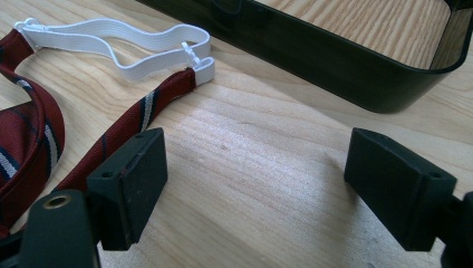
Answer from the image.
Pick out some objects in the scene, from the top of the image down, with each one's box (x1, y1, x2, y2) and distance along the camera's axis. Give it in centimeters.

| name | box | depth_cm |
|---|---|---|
| dark green tray | [139, 0, 473, 113] | 10.3 |
| red striped necktie | [0, 29, 202, 239] | 10.6 |

